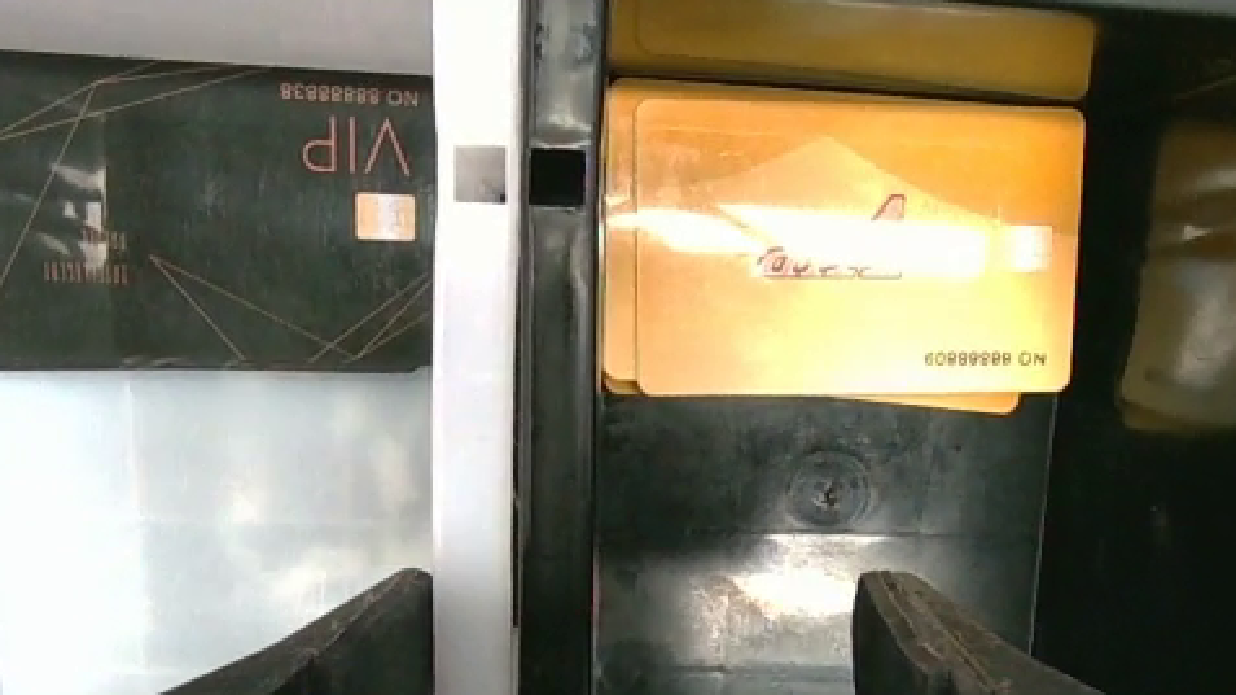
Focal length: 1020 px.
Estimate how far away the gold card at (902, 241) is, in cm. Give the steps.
Actual size ≈ 8.6 cm
Edge pixels: (629, 238), (1075, 244)
Size in the image = sqrt((1075 - 629)^2 + (244 - 238)^2) = 446 px
Depth = focal length * actual size / size in the image = 1020 * 8.6 / 446 = 19.7 cm
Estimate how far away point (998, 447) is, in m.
0.22
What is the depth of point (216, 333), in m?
0.19
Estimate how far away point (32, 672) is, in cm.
20.6
